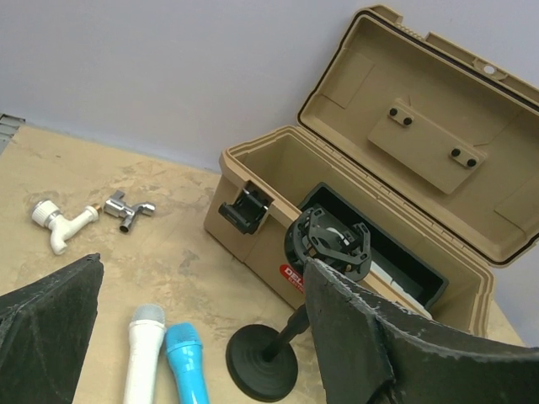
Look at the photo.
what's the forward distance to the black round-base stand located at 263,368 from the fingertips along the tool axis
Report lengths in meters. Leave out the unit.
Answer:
0.084
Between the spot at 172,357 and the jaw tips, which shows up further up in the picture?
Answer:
the jaw tips
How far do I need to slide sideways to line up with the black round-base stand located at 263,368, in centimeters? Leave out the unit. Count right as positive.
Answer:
+6.4
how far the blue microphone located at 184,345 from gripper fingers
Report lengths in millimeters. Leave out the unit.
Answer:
346
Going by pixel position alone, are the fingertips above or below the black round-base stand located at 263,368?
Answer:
above
